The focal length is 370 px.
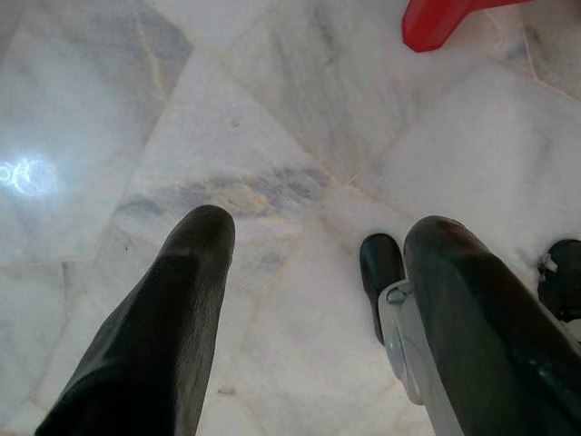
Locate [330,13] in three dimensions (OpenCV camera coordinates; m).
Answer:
(0.069, -0.355, 0.642)

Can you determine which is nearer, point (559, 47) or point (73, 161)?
point (559, 47)

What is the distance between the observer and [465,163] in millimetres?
623

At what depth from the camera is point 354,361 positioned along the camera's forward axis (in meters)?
0.652

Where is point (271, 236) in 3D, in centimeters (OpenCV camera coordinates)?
(-3.4, 3.4, 65.9)

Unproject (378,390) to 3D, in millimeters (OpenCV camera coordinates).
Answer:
(153, 305, 651)

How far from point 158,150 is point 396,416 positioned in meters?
0.639

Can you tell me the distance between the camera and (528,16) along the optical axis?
24.01 inches

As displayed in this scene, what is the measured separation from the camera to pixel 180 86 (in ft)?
2.205

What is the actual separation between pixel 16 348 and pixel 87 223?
0.288 meters

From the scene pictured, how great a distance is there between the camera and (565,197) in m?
0.610

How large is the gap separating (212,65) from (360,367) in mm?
598

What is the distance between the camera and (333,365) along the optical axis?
656mm

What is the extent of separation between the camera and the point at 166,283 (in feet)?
0.215

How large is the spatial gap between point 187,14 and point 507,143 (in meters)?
0.604

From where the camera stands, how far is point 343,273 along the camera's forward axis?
647 millimetres

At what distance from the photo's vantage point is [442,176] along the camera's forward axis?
627 mm

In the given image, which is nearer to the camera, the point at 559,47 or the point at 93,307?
the point at 559,47

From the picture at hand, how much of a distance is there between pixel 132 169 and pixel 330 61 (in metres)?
0.407

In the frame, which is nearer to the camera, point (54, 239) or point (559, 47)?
point (559, 47)

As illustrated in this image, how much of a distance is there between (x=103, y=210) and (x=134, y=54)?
0.962 ft
